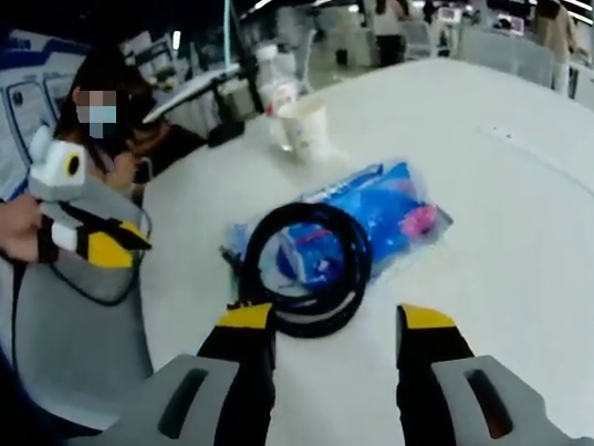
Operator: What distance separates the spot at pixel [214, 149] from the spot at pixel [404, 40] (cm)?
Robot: 293.5 cm
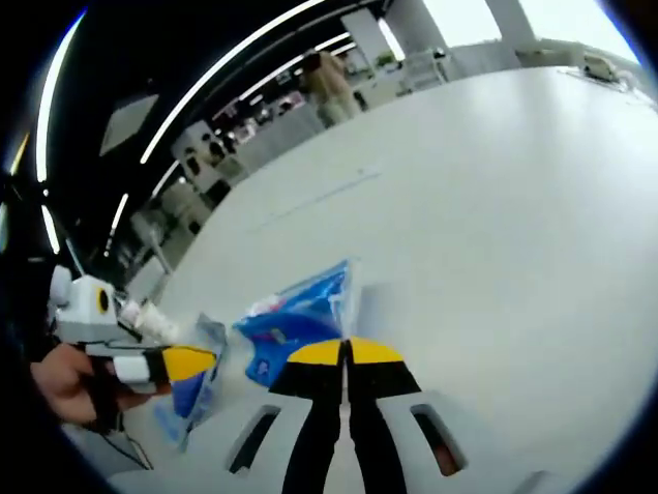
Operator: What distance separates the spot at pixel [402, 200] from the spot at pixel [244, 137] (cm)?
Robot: 358.1 cm
